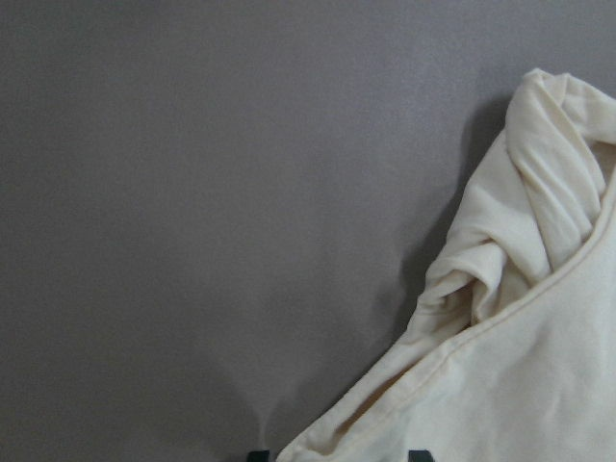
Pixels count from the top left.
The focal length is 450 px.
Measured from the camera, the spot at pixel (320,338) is 16.7 centimeters away.
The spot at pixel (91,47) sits 15.5 centimeters from the camera.
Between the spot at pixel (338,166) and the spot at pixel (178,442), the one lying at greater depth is the spot at pixel (338,166).
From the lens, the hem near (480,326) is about 15.8 centimeters away.
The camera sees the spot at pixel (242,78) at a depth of 16.8 centimeters.
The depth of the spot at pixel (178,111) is 16.1 centimeters.
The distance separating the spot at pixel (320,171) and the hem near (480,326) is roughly 8.1 centimeters.
